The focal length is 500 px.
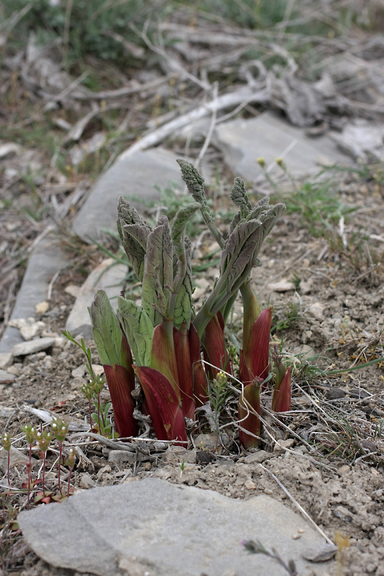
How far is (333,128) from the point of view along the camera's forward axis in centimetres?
504

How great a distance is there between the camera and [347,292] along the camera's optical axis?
2.73 m

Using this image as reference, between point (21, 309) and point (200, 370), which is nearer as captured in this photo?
point (200, 370)

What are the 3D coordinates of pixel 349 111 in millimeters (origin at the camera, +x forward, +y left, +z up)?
(5129, -1625, 1830)

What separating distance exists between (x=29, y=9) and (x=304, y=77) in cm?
308

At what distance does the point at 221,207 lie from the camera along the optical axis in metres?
3.69

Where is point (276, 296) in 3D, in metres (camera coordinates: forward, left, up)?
(2.86, -0.48, -0.05)

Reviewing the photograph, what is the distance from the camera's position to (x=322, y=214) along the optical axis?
136 inches

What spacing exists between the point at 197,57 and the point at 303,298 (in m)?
4.04

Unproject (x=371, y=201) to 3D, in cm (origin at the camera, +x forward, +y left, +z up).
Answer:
(374, -135, 65)

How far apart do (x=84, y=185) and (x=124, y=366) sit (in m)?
2.79

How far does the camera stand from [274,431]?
1.88 metres

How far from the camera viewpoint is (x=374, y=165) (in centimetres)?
414

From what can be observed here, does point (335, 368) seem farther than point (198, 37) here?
No

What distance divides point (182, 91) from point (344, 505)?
470 centimetres

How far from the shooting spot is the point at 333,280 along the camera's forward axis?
284 cm

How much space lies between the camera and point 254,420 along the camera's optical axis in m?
1.82

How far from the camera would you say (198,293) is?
9.77 ft

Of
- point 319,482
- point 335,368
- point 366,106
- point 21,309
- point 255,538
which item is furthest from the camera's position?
point 366,106

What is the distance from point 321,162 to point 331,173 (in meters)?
0.22

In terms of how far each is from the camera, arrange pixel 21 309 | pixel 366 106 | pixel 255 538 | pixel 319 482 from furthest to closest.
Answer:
1. pixel 366 106
2. pixel 21 309
3. pixel 319 482
4. pixel 255 538

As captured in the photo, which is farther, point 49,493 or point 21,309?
point 21,309

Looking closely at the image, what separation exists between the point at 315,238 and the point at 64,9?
415cm
